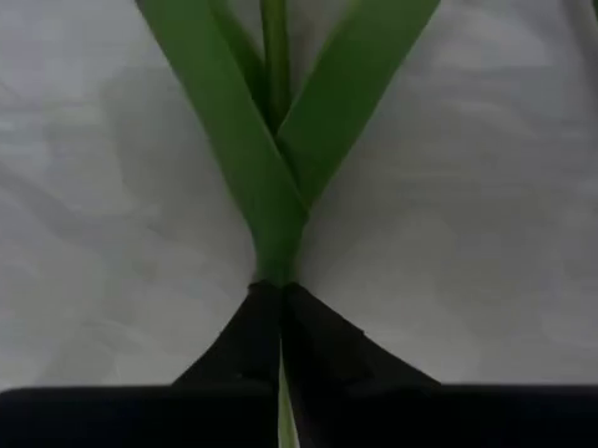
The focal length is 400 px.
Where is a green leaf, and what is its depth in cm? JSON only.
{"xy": [375, 35], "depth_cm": 7.2}
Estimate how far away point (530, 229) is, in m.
0.089
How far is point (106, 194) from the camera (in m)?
0.100
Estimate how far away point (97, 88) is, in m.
0.088
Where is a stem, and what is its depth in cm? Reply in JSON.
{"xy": [275, 36], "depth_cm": 7.7}
